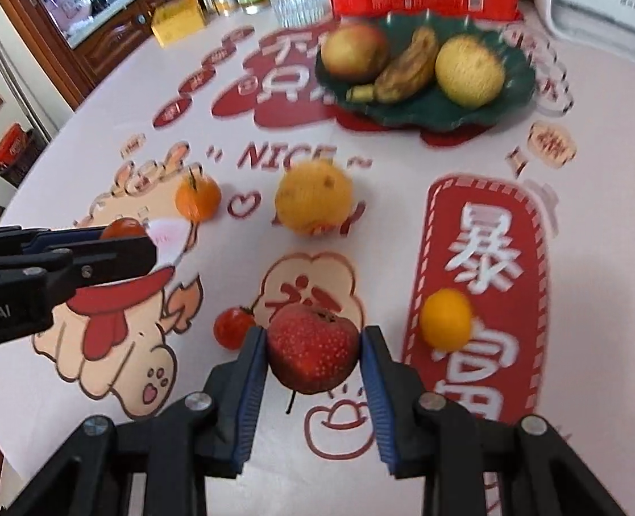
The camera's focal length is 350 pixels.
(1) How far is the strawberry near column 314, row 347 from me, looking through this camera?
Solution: about 10.9 centimetres
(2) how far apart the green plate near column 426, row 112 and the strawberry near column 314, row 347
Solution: about 26.2 centimetres
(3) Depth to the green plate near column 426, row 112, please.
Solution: about 28.8 centimetres
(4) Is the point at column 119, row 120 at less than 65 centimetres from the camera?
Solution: yes
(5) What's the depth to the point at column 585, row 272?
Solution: about 19.8 centimetres
